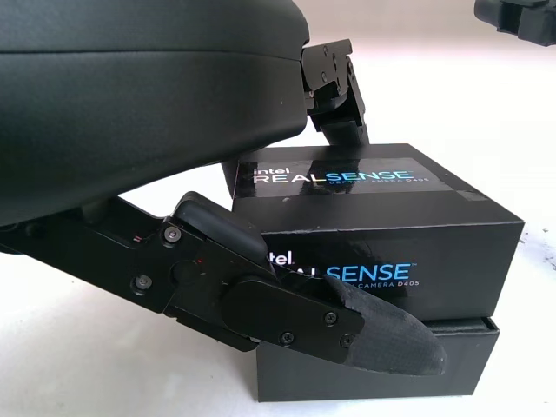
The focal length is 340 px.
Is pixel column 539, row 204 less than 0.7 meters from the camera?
Yep.
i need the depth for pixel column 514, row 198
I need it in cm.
Pixel column 514, row 198 appears at a camera distance of 29.1 centimeters.
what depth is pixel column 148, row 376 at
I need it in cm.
Pixel column 148, row 376 lies at roughly 14.8 centimeters from the camera.
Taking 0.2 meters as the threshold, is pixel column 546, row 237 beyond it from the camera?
Yep.
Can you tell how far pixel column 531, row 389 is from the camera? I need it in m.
Pixel column 531, row 389 lies at roughly 0.156 meters from the camera.
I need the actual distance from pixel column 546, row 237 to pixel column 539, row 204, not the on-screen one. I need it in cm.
The distance separating pixel column 546, row 237 and pixel column 539, row 204 is roughly 4.9 centimeters.
